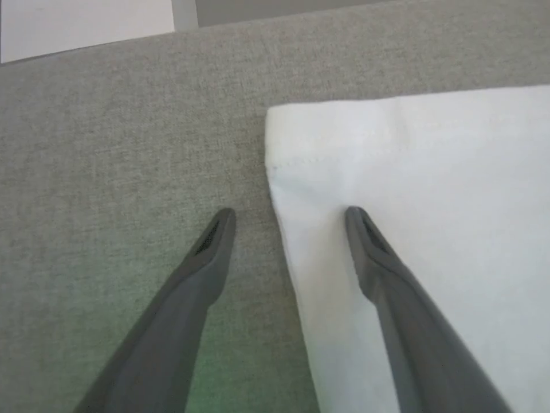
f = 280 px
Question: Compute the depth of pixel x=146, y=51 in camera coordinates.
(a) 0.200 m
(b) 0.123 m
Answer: (b) 0.123 m

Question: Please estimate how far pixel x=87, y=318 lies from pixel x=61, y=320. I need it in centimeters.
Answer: 1.1 cm.

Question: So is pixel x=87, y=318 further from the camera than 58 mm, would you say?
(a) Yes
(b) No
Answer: (a) Yes

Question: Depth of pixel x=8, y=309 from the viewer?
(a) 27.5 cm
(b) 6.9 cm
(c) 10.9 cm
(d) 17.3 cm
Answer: (c) 10.9 cm

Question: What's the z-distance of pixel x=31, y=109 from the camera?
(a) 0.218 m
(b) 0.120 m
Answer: (b) 0.120 m

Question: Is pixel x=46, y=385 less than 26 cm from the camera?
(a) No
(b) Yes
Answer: (b) Yes

